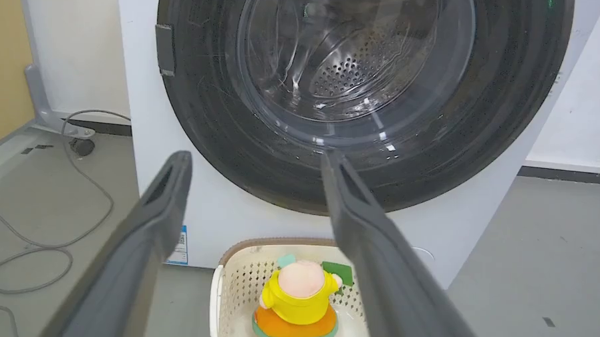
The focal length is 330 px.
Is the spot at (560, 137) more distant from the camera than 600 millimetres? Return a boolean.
True
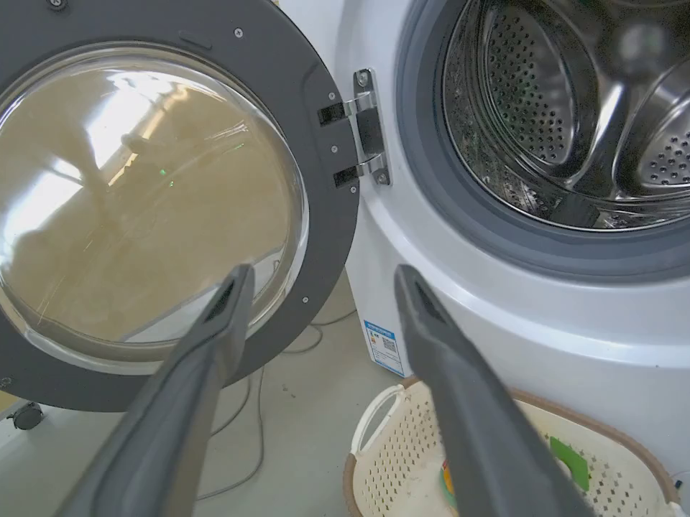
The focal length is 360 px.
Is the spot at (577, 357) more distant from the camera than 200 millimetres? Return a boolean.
True
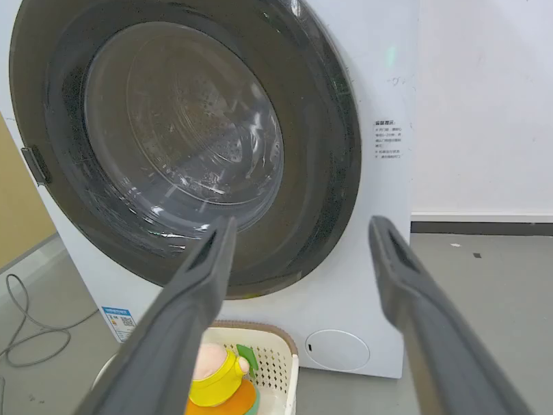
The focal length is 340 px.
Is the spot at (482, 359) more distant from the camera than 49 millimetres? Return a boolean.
True
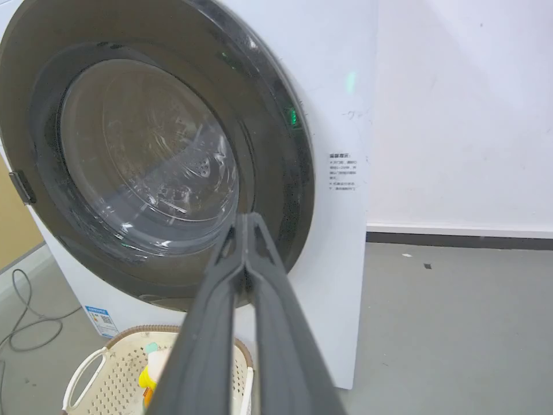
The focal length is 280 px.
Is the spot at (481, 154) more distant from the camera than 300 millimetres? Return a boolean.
True
